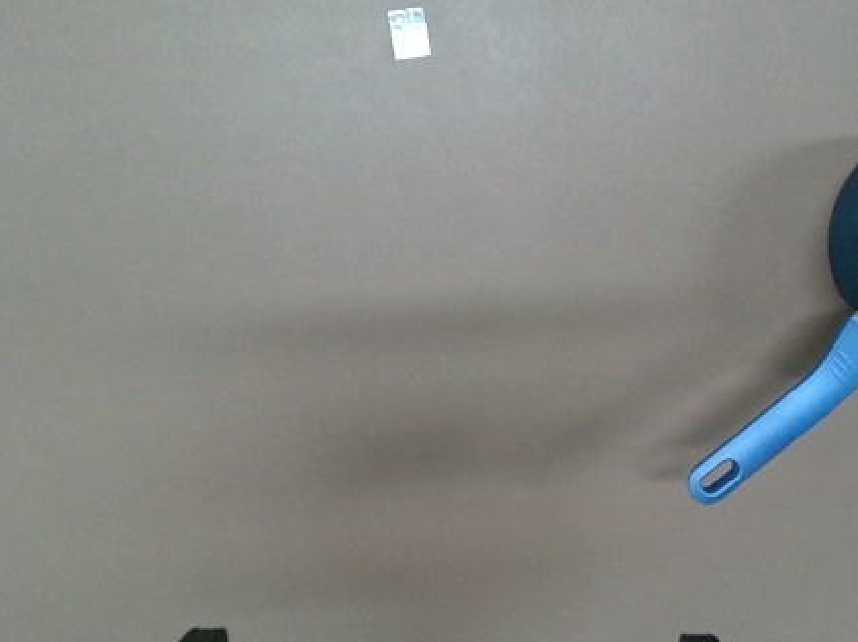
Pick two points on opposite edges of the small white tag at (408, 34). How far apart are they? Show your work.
Real span ≈ 3.2 cm
Opposite edges: (405, 9), (412, 59)
Span in pixels = √((412 − 405)² + (59 − 9)²) = 50 px
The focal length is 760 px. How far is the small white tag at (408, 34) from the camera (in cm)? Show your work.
Distance = focal length × real span / span in pixels = 760 × 3.2 / 50 = 48.6 cm
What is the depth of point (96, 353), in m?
0.552
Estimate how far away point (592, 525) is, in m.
0.611
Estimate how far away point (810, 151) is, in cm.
54.2
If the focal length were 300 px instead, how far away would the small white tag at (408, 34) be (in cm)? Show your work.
Distance = focal length × real span / span in pixels = 300 × 3.2 / 50 = 19.2 cm
